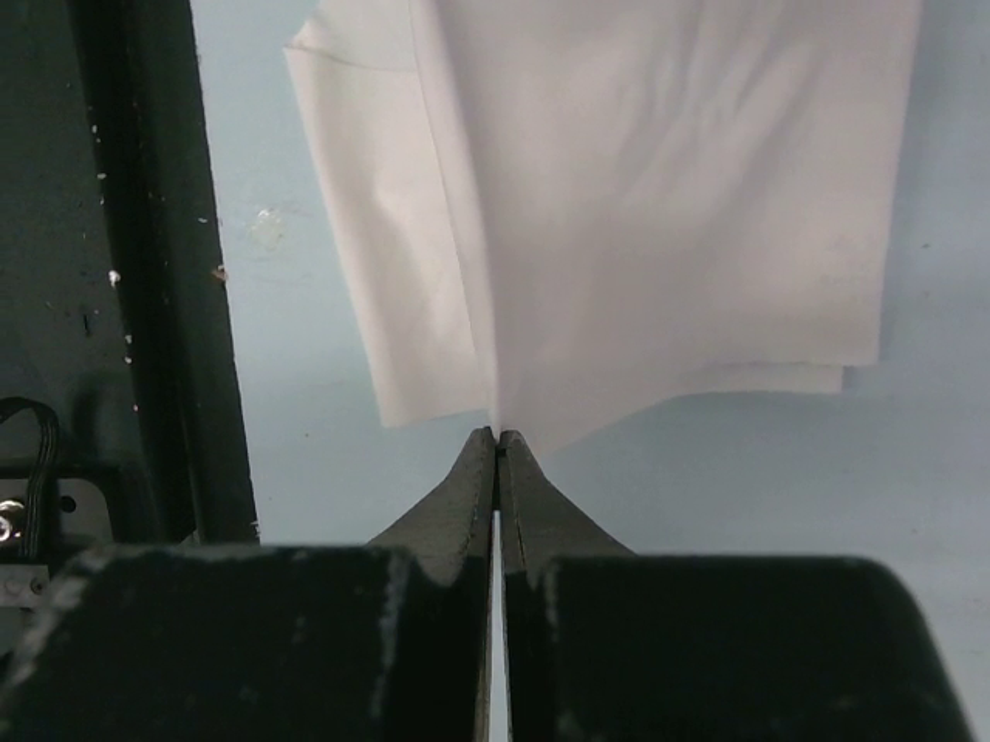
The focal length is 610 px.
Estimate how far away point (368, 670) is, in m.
0.031
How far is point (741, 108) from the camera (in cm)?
17.2
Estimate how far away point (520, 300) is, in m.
0.189
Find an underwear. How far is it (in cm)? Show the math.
Position in the image: (650, 203)
Endpoints: (333, 226), (890, 226)
Span in the image = 890 − 333 = 557 px
Real span ≈ 17.0 cm
Depth = focal length × real span / span in the image = 610 × 17.0 / 557 = 18.6 cm
